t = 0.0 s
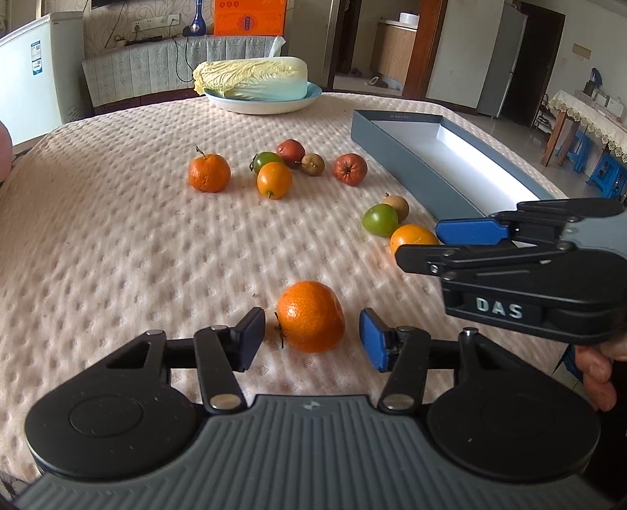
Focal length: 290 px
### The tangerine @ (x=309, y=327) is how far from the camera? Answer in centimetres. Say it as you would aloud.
Thirteen centimetres

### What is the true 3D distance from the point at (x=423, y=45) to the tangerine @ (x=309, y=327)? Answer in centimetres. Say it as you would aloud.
Two hundred ninety-one centimetres

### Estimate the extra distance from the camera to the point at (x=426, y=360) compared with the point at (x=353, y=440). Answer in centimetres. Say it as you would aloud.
Three centimetres

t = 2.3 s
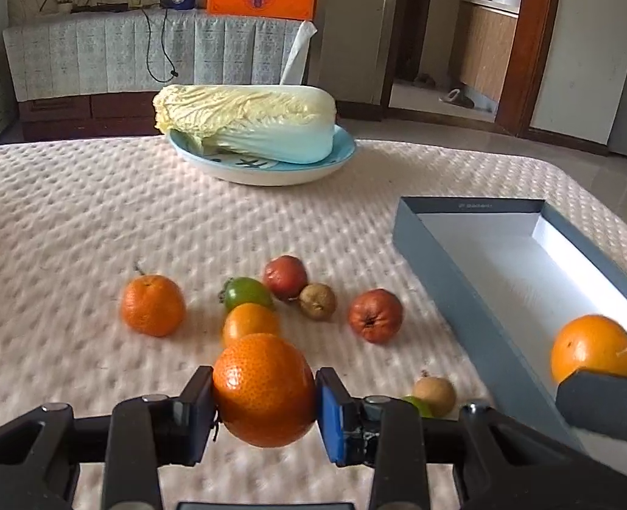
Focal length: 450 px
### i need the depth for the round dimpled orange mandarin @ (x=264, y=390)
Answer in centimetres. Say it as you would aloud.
Thirteen centimetres

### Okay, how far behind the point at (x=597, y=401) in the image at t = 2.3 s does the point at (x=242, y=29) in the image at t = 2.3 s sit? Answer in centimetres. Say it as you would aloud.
One hundred forty-two centimetres

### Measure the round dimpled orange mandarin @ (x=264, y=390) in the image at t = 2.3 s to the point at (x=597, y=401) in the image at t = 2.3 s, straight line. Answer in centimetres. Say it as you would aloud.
Ten centimetres

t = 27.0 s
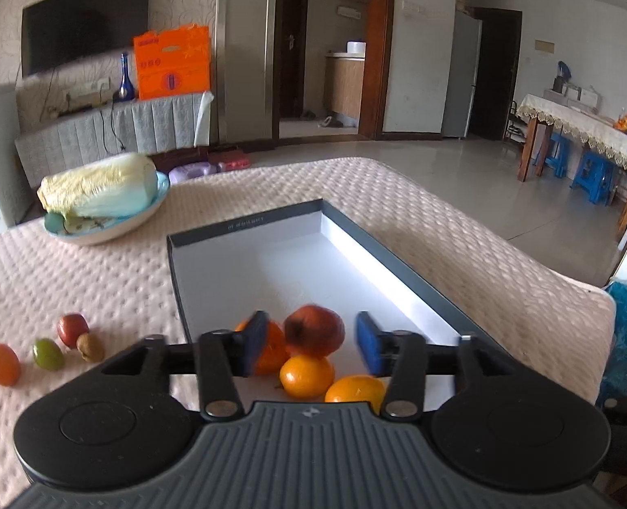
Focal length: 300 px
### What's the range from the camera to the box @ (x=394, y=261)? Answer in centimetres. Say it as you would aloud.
Twenty-five centimetres

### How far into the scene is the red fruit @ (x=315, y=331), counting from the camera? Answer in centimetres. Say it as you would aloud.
Fourteen centimetres

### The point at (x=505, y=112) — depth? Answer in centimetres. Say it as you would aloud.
Three hundred nineteen centimetres

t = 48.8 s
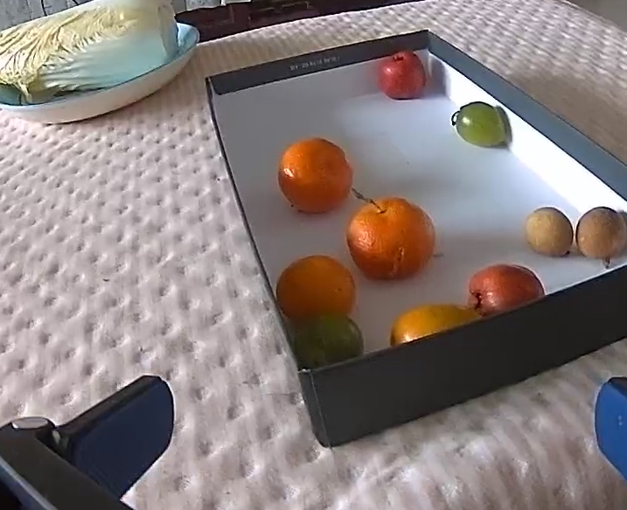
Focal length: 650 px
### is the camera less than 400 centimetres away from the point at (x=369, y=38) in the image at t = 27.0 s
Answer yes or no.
Yes

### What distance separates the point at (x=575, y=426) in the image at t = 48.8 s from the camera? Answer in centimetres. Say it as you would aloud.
Twenty-one centimetres

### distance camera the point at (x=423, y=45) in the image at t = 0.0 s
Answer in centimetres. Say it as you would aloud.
Two hundred ten centimetres

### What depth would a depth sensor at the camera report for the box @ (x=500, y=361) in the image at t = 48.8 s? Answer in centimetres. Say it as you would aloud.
Twenty-three centimetres

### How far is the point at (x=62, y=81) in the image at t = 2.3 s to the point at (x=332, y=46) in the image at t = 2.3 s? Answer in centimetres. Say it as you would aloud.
One hundred twenty-three centimetres

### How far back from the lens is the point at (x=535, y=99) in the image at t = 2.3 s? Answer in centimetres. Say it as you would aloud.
Two hundred forty-four centimetres

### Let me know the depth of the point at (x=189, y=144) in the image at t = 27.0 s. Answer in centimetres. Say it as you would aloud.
One hundred fifty-two centimetres

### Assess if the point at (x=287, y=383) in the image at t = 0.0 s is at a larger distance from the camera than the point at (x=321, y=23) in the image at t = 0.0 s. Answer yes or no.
No

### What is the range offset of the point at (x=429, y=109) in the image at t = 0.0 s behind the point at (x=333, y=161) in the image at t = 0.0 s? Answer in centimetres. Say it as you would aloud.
Twenty-seven centimetres

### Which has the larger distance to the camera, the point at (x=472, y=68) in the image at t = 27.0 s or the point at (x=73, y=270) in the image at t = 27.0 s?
The point at (x=472, y=68) in the image at t = 27.0 s

